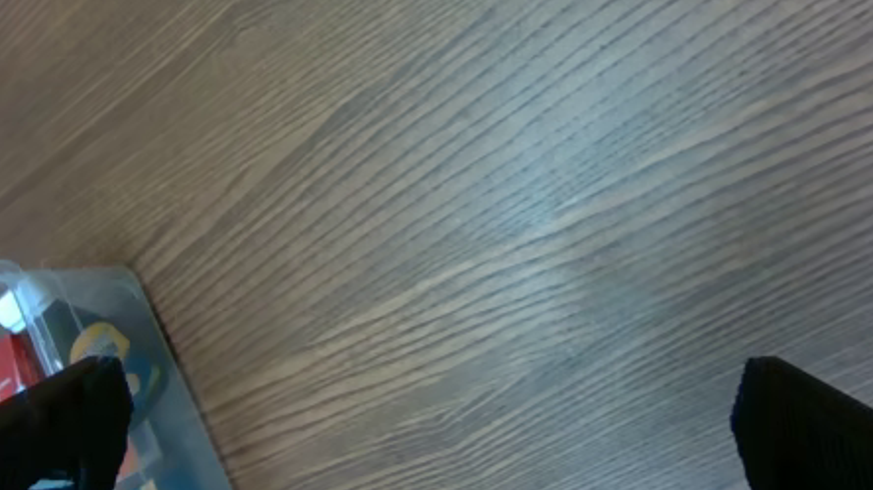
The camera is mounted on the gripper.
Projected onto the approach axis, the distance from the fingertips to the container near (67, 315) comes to 0.236 m.
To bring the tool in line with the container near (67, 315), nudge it left.
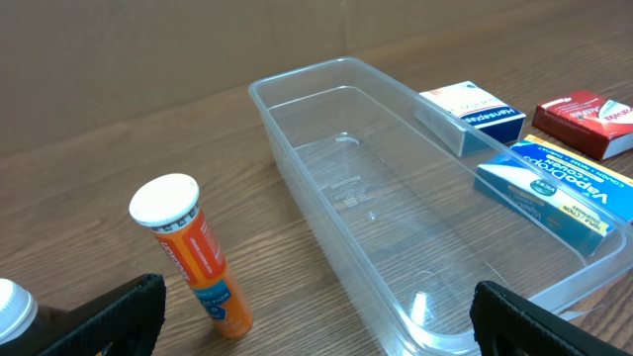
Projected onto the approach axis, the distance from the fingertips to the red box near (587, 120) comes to 0.270 m.
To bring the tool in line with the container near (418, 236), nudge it right.
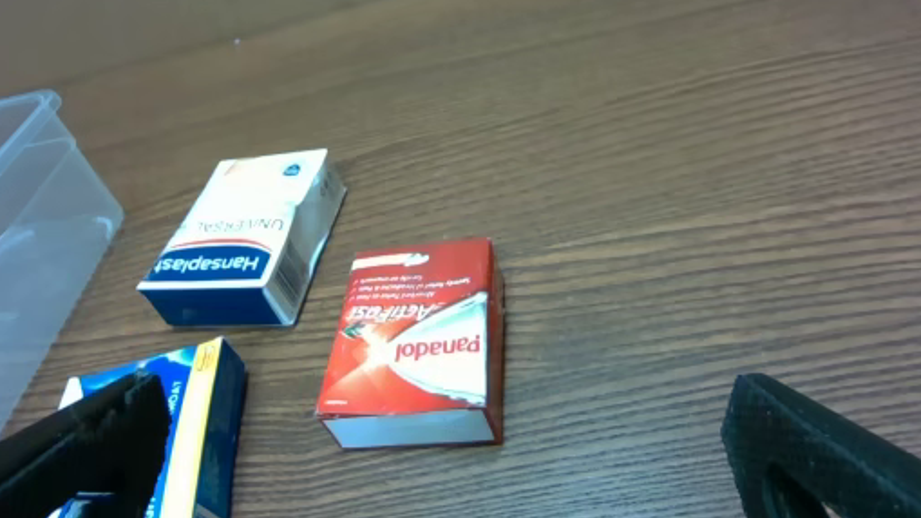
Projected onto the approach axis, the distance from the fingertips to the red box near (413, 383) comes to 0.112 m.
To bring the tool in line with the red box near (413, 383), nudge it left.
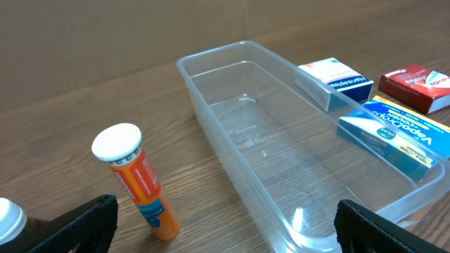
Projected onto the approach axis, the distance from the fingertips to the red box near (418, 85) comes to 0.270 m.
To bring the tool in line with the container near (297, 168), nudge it right.
